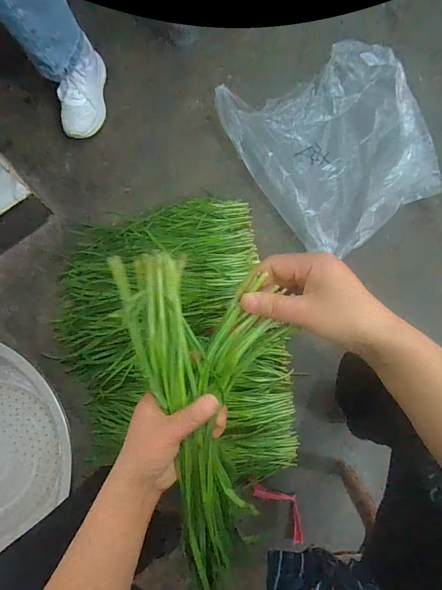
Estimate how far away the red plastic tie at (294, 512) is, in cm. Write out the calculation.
Edge pixels: (255, 484), (303, 541)
True size ≈ 16.2 cm
Size in pixels = sqrt((303 - 255)^2 + (541 - 484)^2) = 75 px
Focal length ≈ 340 px
Distance from the camera = focal length * true size / size in pixels = 340 * 16.2 / 75 = 73.4 cm
